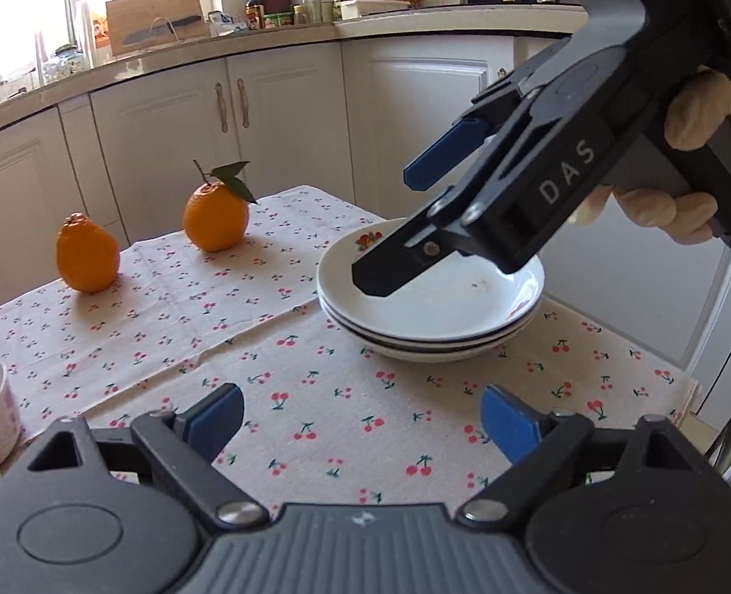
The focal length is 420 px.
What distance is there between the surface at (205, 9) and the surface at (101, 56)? 459 millimeters
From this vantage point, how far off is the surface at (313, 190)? 631 millimeters
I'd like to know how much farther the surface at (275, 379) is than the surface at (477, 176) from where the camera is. 179 millimeters
